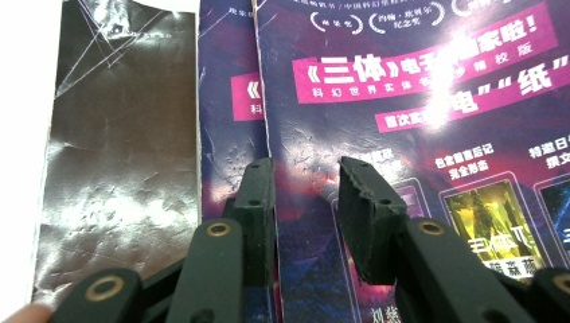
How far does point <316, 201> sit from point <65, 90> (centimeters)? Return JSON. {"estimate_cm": 11}
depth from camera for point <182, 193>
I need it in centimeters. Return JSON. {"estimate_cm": 12}
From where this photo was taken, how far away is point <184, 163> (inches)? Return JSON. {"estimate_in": 5}
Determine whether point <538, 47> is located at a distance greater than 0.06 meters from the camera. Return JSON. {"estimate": true}
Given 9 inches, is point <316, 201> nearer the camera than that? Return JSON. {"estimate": true}
